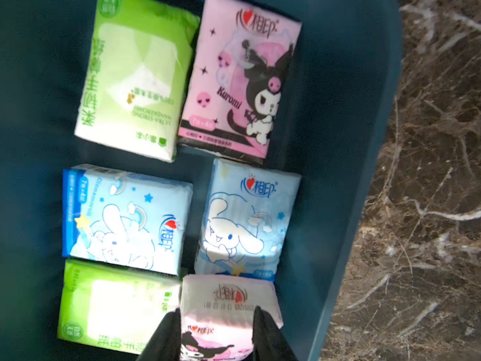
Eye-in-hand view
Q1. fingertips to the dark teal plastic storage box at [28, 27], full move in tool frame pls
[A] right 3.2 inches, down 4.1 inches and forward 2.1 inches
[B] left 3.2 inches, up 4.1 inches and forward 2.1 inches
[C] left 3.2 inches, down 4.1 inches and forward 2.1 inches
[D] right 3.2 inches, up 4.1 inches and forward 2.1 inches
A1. [B] left 3.2 inches, up 4.1 inches and forward 2.1 inches

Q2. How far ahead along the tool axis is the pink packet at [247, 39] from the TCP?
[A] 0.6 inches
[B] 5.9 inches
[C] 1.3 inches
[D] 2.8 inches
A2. [D] 2.8 inches

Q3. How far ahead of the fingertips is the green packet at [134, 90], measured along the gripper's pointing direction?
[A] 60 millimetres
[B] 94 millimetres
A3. [A] 60 millimetres

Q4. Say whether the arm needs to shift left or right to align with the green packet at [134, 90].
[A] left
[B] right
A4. [A] left

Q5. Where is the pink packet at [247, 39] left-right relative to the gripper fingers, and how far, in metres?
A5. Right 0.015 metres

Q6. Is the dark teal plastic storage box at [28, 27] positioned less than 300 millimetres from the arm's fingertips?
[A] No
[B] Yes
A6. [B] Yes

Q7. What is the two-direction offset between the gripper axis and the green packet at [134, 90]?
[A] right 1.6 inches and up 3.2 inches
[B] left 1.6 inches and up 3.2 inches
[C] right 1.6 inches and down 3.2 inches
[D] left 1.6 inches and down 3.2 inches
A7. [B] left 1.6 inches and up 3.2 inches

